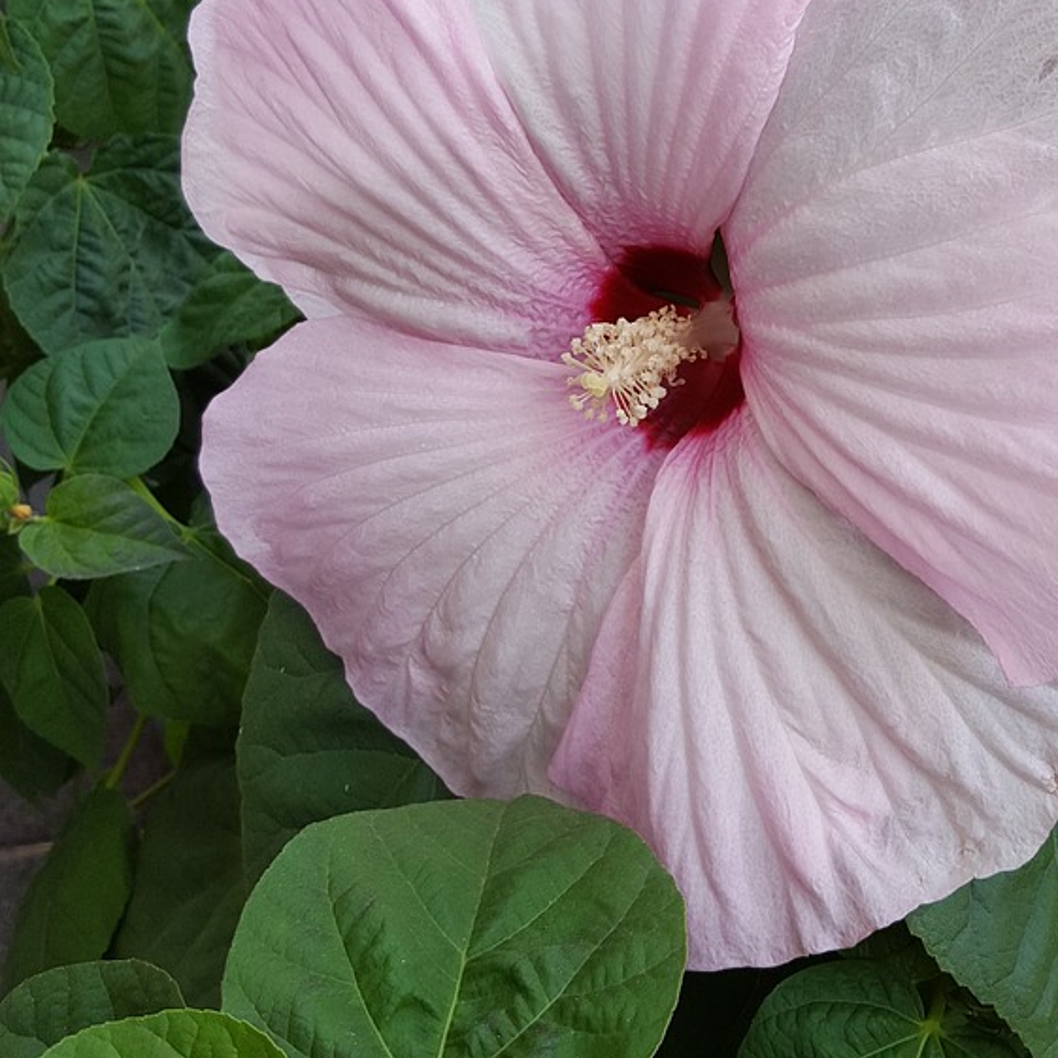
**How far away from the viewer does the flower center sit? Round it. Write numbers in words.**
Fifty-two centimetres

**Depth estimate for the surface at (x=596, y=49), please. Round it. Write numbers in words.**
Forty-nine centimetres

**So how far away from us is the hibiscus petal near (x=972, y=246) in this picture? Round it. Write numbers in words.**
Forty-six centimetres

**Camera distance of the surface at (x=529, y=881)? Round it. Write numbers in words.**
Forty-nine centimetres

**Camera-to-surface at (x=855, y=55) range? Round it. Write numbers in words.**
Forty-eight centimetres

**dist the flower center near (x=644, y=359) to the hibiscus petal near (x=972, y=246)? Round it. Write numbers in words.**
Nine centimetres

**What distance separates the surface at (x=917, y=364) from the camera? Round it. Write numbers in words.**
Forty-seven centimetres

